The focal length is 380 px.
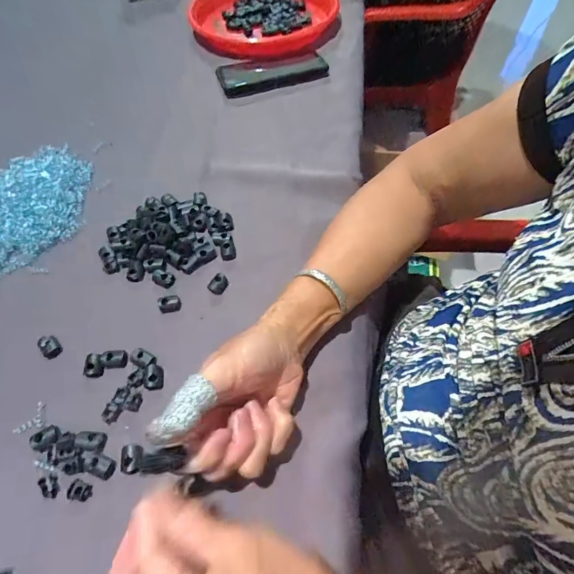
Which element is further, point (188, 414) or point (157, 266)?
point (157, 266)

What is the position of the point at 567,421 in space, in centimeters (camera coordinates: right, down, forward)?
(14.3, 6.9, 19.1)

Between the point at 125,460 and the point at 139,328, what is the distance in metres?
0.352

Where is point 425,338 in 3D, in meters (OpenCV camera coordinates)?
(0.123, 0.046, 0.335)

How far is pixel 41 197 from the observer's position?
0.420 m

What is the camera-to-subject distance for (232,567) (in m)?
0.192

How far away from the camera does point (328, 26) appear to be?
2.039 ft

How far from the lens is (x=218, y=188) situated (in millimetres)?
431

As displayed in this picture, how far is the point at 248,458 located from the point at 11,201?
1.272 feet

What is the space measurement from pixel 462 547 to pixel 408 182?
0.288 metres

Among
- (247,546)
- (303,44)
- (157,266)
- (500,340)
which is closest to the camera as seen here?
(247,546)

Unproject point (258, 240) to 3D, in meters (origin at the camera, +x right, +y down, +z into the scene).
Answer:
(-0.032, -0.053, 0.427)

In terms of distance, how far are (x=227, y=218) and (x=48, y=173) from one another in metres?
0.223

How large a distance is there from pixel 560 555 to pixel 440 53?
3.310ft

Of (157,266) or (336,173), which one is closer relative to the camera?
(157,266)

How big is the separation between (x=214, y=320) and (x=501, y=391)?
0.470 meters

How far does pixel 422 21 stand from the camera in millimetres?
791

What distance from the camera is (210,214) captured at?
42.1cm

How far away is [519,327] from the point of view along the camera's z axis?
9.39 inches

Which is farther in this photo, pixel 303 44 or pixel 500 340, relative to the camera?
pixel 303 44

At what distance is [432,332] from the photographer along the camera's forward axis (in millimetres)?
333

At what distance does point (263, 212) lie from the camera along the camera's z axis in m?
0.425

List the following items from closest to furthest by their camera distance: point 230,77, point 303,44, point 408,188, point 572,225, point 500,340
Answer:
point 572,225
point 500,340
point 408,188
point 230,77
point 303,44
